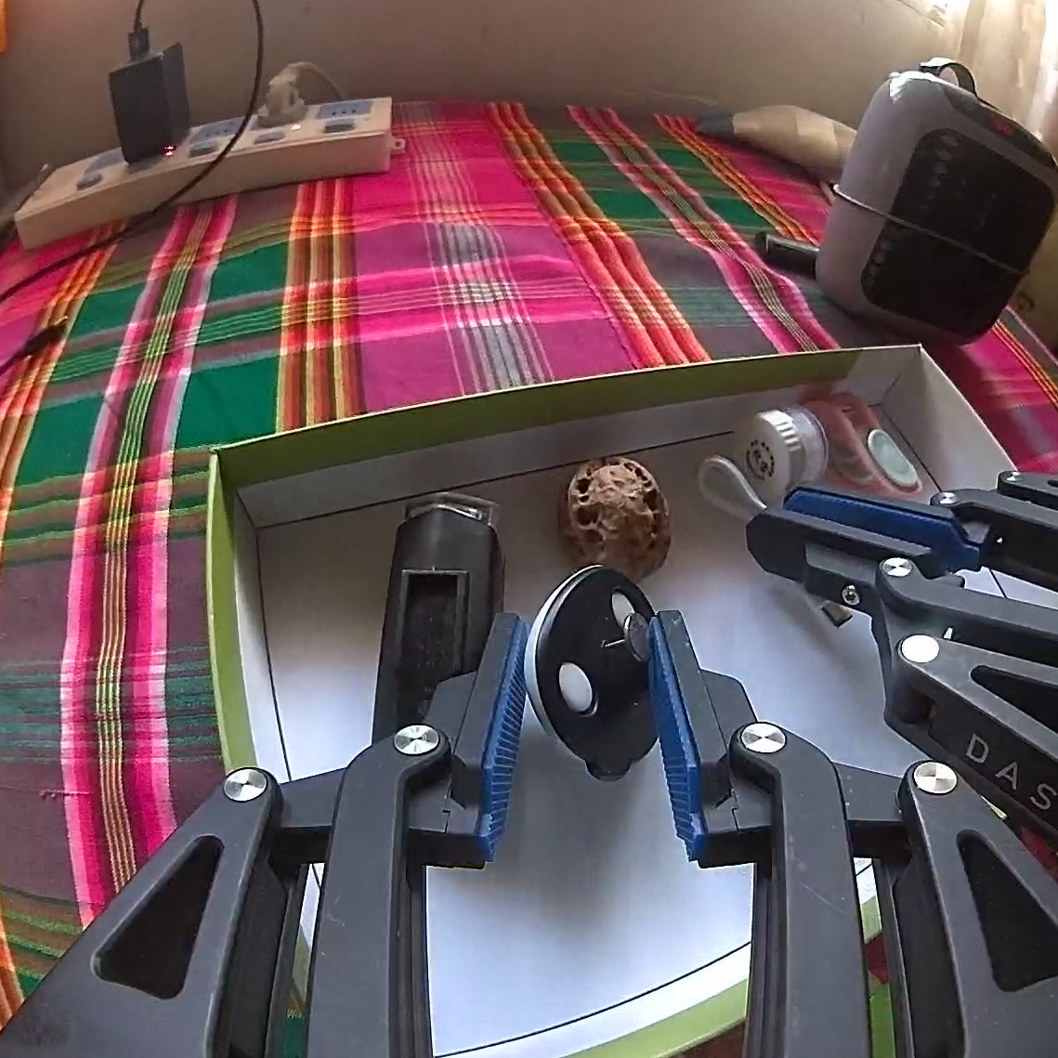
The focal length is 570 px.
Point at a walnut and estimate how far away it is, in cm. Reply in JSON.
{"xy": [613, 508], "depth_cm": 13.4}
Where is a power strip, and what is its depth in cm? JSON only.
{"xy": [340, 139], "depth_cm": 24.9}
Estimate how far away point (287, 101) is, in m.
0.251
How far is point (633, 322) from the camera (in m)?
0.222
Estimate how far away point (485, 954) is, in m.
0.092
